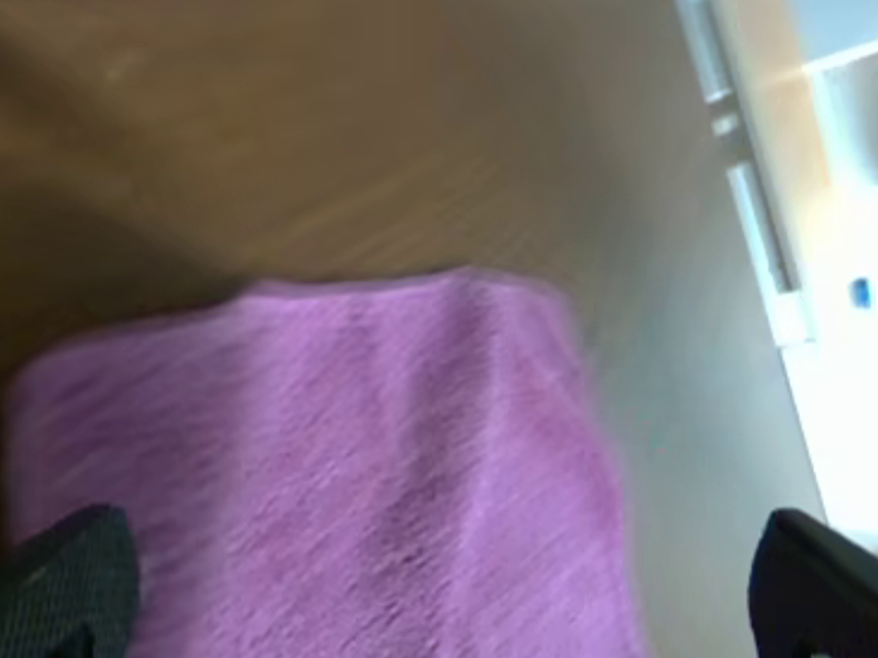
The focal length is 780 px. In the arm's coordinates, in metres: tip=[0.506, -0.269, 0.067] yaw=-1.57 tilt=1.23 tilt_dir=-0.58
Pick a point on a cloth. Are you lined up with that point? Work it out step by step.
Cloth: pixel (332, 435)
Where the gripper would land, going straight down: (60, 571)
Offset right in the picture ≈ 0.067 m
Offset up in the picture ≈ 0.038 m
Picture right, in the arm's axes = (cos(yaw), sin(yaw)) = (cos(-1.57), sin(-1.57)) = (0.001, -1.000)
Picture up, in the arm's axes = (-sin(yaw), cos(yaw)) = (1.000, 0.001)
Move = offset right × picture right + offset up × picture up = 0.067 × (0.001, -1.000) + 0.038 × (1.000, 0.001) = (0.038, -0.067) m
Target = tip + move = (0.506, -0.269) + (0.038, -0.067) = (0.544, -0.336) m
Distance to move = √(0.038² + (-0.067)²) = 0.077 m
Lined up (within 0.02 m)? 0.077 ≥ 0.02, so no
